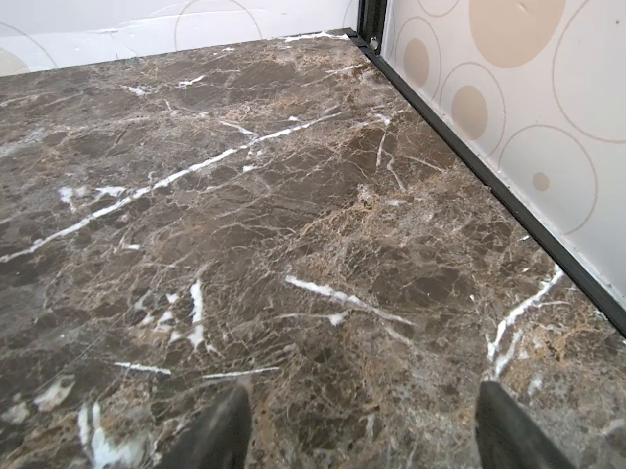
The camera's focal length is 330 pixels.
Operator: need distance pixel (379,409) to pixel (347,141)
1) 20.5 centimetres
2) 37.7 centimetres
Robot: 1
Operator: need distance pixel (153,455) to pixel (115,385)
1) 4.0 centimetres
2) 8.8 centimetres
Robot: 1
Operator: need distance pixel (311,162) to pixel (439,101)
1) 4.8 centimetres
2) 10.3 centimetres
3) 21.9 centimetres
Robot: 3
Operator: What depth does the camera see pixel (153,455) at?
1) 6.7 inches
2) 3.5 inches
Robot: 1
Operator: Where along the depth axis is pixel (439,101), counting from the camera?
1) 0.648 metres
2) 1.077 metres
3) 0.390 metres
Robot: 3
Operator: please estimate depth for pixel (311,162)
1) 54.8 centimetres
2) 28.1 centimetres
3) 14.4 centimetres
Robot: 2
